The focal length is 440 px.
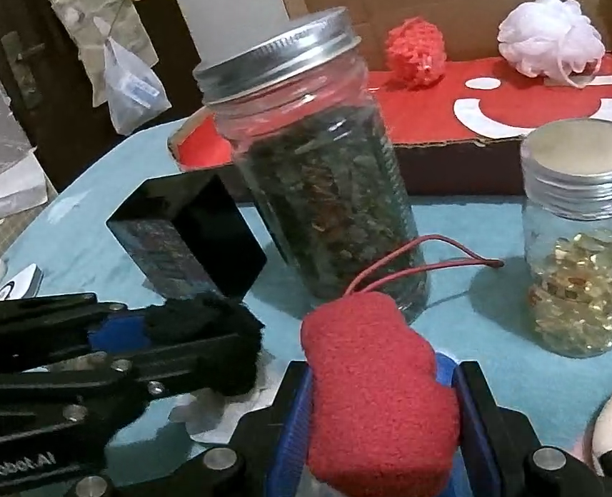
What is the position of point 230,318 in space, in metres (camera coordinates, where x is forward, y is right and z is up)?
(0.160, -0.028, -0.026)

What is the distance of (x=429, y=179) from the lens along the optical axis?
23.4 cm

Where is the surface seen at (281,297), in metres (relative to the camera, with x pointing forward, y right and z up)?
(0.231, -0.013, -0.025)

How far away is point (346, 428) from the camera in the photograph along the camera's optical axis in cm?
9.6

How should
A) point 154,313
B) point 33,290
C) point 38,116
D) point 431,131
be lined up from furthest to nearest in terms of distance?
1. point 38,116
2. point 33,290
3. point 431,131
4. point 154,313

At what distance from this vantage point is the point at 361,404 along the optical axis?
0.324 feet

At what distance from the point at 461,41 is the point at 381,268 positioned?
349mm

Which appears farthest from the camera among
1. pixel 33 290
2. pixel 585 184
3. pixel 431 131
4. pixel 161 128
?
pixel 161 128

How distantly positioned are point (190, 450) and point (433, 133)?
254 mm

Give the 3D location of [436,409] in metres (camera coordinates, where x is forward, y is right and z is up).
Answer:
(0.095, 0.030, -0.038)

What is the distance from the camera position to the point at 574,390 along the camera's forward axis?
0.128m

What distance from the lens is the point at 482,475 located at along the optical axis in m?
0.073

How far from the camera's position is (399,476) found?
0.283 ft

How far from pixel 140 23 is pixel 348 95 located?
1.602 metres

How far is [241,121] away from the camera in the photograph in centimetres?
13.4

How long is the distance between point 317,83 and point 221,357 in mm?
95

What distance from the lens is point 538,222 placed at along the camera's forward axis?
0.119 m

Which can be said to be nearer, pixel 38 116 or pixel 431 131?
pixel 431 131

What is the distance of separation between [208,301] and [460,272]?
0.113m

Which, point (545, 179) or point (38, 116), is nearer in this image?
point (545, 179)

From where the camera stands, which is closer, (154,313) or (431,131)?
(154,313)

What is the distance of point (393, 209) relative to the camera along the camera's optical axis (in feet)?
0.521
